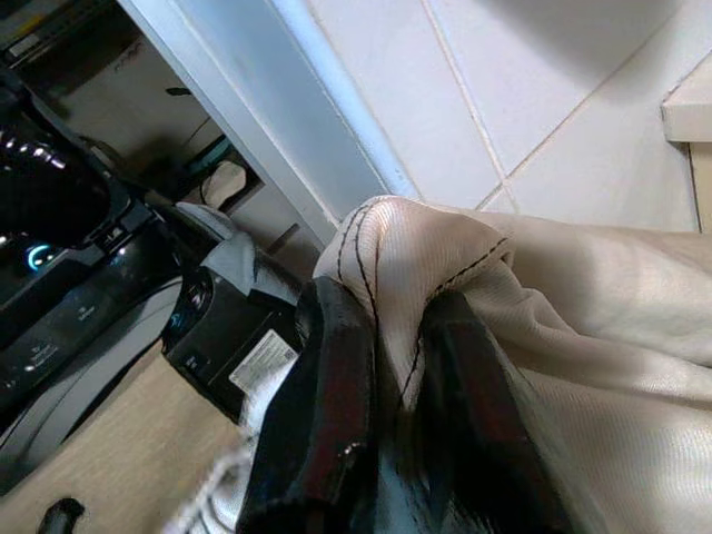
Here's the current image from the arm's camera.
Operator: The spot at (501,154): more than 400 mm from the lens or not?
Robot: No.
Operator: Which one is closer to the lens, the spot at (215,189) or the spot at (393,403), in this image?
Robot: The spot at (393,403).
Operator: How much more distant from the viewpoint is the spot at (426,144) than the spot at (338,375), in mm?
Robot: 174 mm.
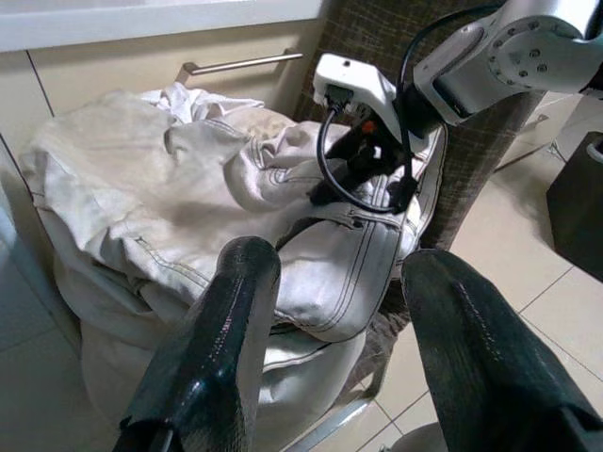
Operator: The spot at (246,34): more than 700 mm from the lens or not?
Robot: No.
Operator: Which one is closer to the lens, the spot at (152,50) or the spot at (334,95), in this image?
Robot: The spot at (334,95).
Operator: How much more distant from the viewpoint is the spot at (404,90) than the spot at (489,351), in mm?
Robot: 243 mm.
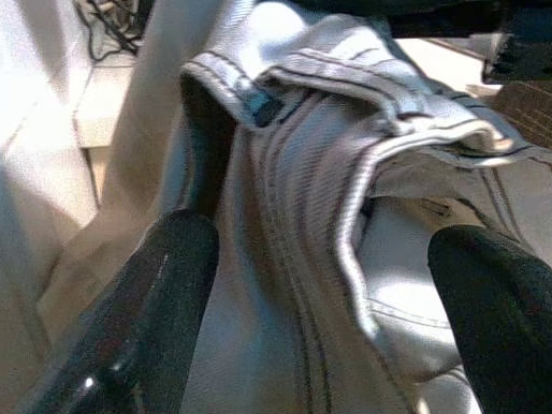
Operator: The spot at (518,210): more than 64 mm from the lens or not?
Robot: Yes.
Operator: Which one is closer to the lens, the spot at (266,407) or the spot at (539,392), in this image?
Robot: The spot at (539,392).
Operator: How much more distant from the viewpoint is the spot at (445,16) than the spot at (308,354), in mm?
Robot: 26 mm.
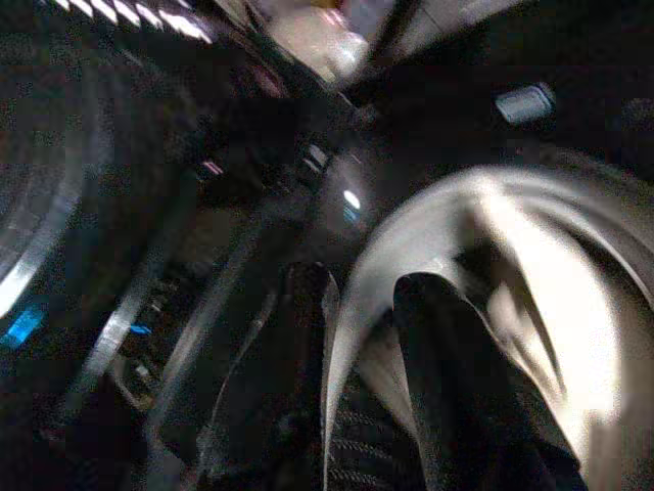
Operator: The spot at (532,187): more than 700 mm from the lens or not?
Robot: No.
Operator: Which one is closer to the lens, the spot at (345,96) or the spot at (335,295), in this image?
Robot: The spot at (335,295).
